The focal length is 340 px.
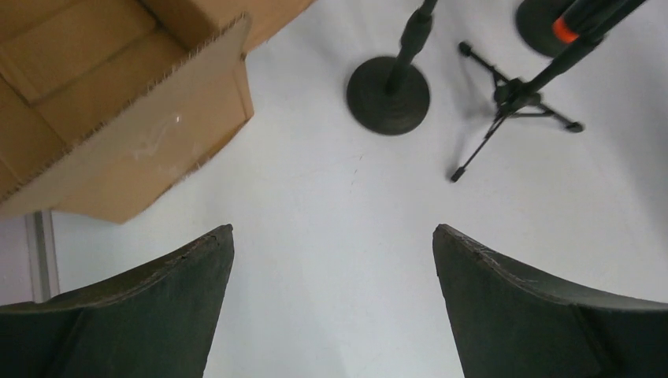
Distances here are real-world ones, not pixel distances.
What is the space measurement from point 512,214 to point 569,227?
75mm

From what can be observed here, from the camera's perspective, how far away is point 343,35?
1.532ft

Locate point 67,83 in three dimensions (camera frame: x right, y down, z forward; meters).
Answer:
(-0.331, -0.130, 0.412)

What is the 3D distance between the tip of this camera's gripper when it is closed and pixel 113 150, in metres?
0.195

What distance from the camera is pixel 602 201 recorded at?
0.436 m

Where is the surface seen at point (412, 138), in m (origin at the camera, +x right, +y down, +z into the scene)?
(0.098, -0.066, 0.438)

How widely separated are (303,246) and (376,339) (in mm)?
133

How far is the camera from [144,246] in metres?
0.385

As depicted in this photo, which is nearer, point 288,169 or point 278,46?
point 288,169

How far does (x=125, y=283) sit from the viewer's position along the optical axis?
0.084m

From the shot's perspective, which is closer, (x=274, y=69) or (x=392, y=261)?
(x=392, y=261)

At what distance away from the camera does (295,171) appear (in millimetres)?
418

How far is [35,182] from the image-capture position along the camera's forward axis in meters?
0.183

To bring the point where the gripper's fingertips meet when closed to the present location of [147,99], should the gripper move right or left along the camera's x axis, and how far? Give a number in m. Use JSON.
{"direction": "left", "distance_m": 0.115}

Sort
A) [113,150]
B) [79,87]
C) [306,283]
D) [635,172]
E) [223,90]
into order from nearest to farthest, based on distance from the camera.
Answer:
[113,150] < [223,90] < [306,283] < [79,87] < [635,172]

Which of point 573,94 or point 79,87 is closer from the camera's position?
point 79,87

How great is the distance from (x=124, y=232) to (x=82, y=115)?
155mm

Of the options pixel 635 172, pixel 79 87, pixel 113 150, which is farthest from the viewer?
pixel 635 172

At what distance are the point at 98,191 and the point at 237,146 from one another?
0.534 ft

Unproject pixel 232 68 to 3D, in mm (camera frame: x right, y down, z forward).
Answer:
(-96, -112, 311)

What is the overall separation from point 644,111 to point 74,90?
2.484ft

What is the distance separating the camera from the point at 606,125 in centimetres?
46.2

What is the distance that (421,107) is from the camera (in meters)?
0.439

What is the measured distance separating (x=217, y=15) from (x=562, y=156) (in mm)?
449

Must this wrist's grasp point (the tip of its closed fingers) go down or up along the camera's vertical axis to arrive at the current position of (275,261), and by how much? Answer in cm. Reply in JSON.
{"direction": "down", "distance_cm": 6.4}

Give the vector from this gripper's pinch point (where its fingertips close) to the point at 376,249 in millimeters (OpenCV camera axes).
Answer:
(49, 52, 253)

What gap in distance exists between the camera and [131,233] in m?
0.387
